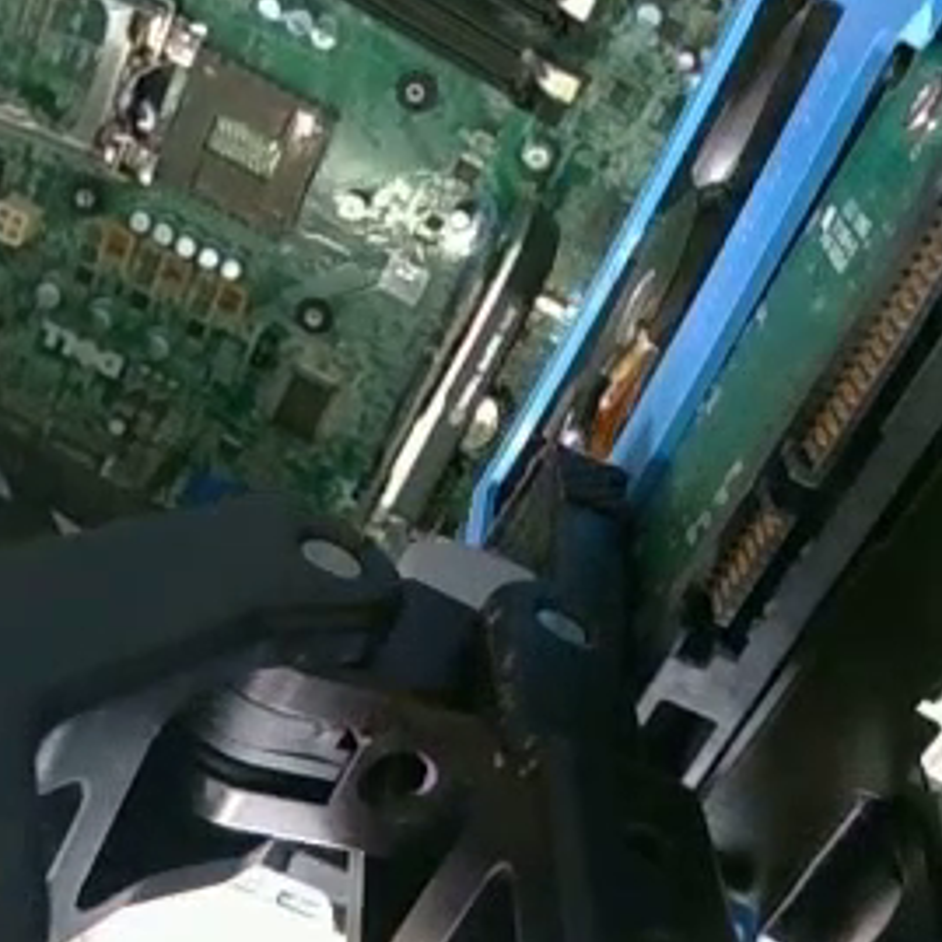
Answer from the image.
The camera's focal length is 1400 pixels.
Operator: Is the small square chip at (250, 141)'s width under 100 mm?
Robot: yes
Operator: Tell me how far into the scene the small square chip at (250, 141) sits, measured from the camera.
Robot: 403 mm
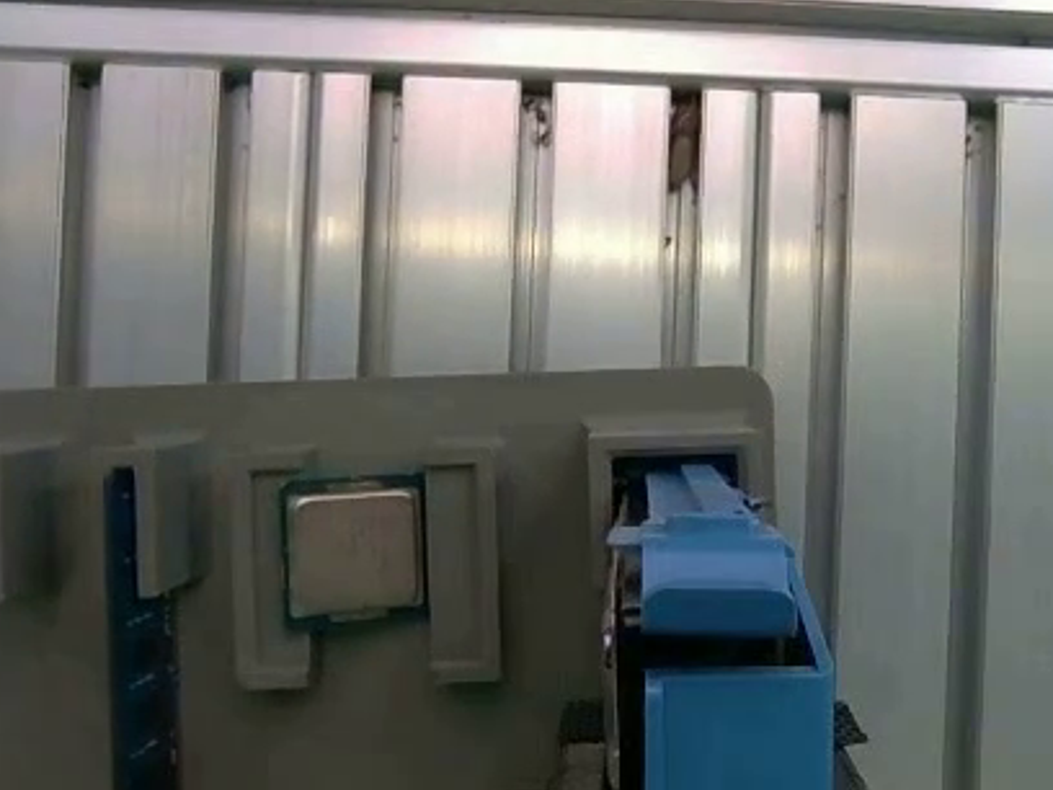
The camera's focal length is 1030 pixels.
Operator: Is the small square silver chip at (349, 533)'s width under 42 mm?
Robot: yes
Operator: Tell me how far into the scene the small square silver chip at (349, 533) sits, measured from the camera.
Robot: 251 mm
